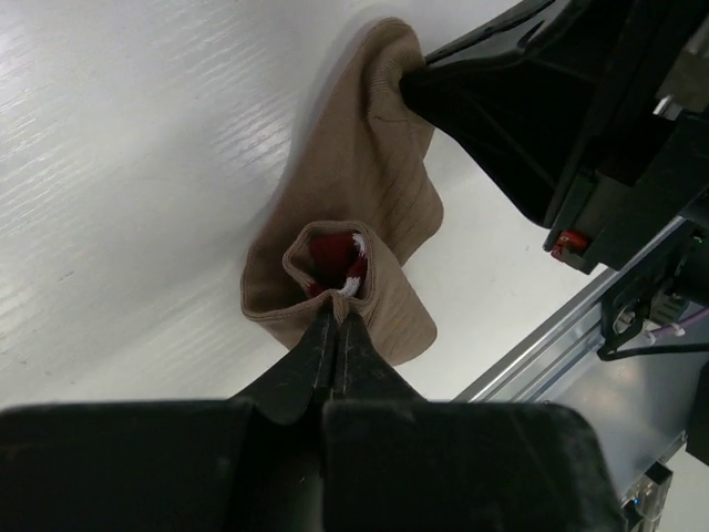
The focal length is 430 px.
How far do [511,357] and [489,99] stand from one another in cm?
22.7

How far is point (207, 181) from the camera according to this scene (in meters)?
0.152

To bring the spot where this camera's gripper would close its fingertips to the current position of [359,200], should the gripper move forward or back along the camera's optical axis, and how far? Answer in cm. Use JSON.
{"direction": "forward", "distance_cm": 3.3}

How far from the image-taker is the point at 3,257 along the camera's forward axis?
13.1cm

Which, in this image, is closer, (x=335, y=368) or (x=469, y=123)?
(x=335, y=368)

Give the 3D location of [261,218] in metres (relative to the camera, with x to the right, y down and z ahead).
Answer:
(-0.037, -0.021, 0.169)

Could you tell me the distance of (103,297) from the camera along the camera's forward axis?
0.151m

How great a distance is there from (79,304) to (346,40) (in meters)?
0.132

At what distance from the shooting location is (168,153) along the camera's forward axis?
0.142 metres

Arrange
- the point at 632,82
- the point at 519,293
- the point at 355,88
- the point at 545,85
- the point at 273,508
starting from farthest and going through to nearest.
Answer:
the point at 519,293 → the point at 355,88 → the point at 545,85 → the point at 632,82 → the point at 273,508

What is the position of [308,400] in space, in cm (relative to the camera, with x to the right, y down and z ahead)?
(-0.8, 2.2, 7.5)

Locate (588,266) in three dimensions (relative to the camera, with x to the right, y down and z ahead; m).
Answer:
(0.070, -0.002, 0.130)

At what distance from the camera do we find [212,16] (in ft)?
0.433

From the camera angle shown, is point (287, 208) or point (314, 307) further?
point (287, 208)

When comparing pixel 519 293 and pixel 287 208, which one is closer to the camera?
pixel 287 208

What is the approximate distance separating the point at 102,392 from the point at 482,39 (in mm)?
185

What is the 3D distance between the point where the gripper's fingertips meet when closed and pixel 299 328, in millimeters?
17

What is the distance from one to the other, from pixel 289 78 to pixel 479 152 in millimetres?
72

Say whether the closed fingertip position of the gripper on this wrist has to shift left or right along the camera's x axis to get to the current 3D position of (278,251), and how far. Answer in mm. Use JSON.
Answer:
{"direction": "left", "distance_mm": 25}

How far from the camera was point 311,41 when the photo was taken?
150 mm

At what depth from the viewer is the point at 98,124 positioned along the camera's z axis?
0.422ft

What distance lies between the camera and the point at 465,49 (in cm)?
14.1

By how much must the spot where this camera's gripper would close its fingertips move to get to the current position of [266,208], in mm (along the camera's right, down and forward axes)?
(-30, -41, 19)

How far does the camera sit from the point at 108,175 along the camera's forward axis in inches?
5.34

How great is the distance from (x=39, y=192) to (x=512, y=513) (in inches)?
5.92

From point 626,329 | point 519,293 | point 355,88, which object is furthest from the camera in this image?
point 626,329
